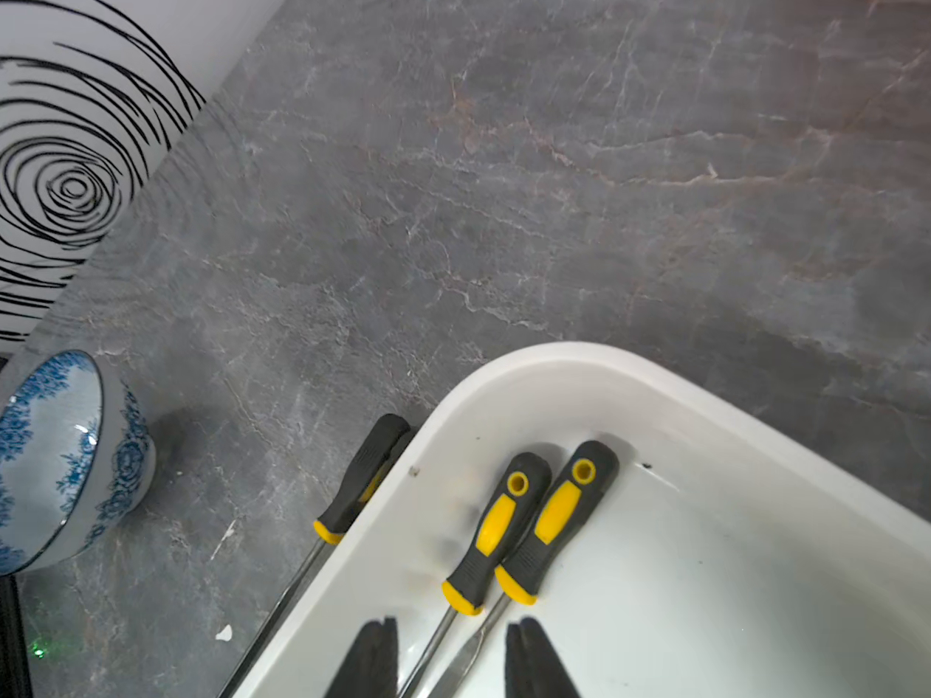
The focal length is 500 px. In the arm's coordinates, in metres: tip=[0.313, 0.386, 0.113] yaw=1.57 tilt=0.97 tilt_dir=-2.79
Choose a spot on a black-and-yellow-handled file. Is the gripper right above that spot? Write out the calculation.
Black-and-yellow-handled file: at (589, 471)
Going straight down, the gripper lands at: (577, 622)
Error right in the picture: about 0.011 m
Error up in the picture: about 0.047 m
Picture right, in the arm's axes = (cos(yaw), sin(yaw)) = (cos(1.57), sin(1.57)) = (0.001, 1.000)
Picture up, in the arm's axes = (-sin(yaw), cos(yaw)) = (-1.000, 0.001)
Move = error right * picture right + error up * picture up = 0.011 * (0.001, 1.000) + 0.047 * (-1.000, 0.001) = (-0.047, 0.011) m
Target = tip + move = (0.313, 0.386) + (-0.047, 0.011) = (0.266, 0.397) m
Length of the move = sqrt((-0.047)^2 + 0.011^2) = 0.048 m
Lined up (within 0.02 m)? 0.048 >= 0.02, so no
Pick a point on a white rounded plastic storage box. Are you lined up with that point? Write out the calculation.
White rounded plastic storage box: at (796, 650)
Going straight down, the gripper lands at: (577, 622)
Error right in the picture: about 0.065 m
Error up in the picture: about -0.005 m
Picture right, in the arm's axes = (cos(yaw), sin(yaw)) = (cos(1.57), sin(1.57)) = (0.001, 1.000)
Picture up, in the arm's axes = (-sin(yaw), cos(yaw)) = (-1.000, 0.001)
Move = error right * picture right + error up * picture up = 0.065 * (0.001, 1.000) + (-0.005) * (-1.000, 0.001) = (0.005, 0.065) m
Target = tip + move = (0.313, 0.386) + (0.005, 0.065) = (0.318, 0.451) m
Length of the move = sqrt(0.005^2 + 0.065^2) = 0.065 m
Lined up (within 0.02 m)? 0.065 >= 0.02, so no
